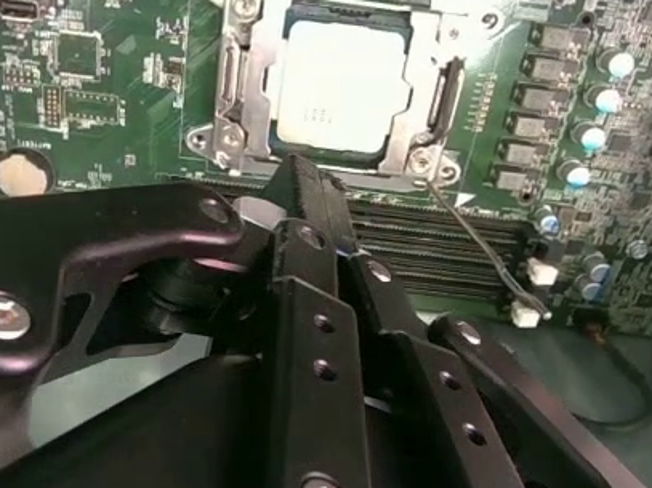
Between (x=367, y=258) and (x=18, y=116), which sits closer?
(x=367, y=258)

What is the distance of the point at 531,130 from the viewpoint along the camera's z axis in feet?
0.761

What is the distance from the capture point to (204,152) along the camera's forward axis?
23.7cm

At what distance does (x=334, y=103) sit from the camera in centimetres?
22.2

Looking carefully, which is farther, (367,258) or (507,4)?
(507,4)

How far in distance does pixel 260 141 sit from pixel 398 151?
0.050 metres

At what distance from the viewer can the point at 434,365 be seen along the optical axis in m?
0.099

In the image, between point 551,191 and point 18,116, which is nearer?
point 18,116

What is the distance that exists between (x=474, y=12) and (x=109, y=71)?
5.07 inches

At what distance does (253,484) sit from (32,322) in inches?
1.19

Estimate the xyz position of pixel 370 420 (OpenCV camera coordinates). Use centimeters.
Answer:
(0.6, 2.5, 9.3)

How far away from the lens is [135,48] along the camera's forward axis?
0.713 feet

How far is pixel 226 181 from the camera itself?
24.3 centimetres

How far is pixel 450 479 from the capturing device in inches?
3.07

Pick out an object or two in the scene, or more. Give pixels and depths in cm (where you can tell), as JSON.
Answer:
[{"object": "thin wire socket lever", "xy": [494, 256]}, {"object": "cpu", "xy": [342, 87], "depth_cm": 21.9}]

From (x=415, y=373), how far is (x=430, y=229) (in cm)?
16.5

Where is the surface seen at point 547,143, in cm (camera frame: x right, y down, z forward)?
(8.1, -3.7, 24.2)

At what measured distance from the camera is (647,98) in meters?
0.236
